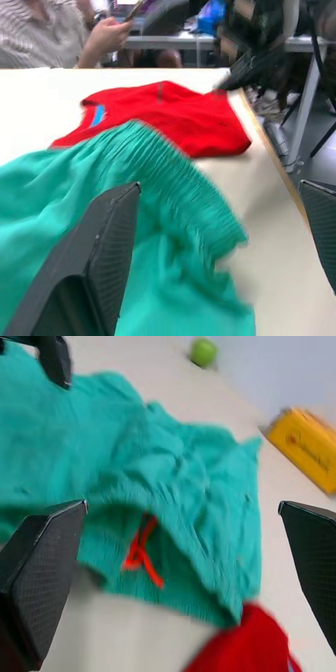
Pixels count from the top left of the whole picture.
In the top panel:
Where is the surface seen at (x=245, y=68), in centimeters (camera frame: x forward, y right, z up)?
(23.2, 6.7, 8.6)

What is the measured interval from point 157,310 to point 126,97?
0.38 meters

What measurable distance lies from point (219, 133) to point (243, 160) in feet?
0.17

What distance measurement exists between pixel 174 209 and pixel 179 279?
47mm

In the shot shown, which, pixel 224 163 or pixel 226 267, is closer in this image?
pixel 226 267

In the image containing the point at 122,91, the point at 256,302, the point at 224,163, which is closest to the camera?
the point at 256,302

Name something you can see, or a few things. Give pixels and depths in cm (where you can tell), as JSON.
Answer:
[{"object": "t-shirt", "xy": [164, 115], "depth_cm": 39.0}, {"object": "shorts", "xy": [49, 210]}]

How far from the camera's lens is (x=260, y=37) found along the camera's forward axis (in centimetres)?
22.6

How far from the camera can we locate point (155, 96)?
0.48 meters

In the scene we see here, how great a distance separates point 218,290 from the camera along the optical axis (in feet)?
0.59

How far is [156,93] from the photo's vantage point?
1.595ft

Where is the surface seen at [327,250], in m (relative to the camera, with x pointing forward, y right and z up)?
(0.080, 0.048, -0.025)

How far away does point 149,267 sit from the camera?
0.630 feet

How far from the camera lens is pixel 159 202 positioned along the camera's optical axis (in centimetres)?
19.5

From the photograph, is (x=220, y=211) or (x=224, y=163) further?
(x=224, y=163)

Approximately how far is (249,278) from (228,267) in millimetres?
16

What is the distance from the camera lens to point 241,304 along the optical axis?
174 millimetres

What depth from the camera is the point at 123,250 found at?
8.0 cm
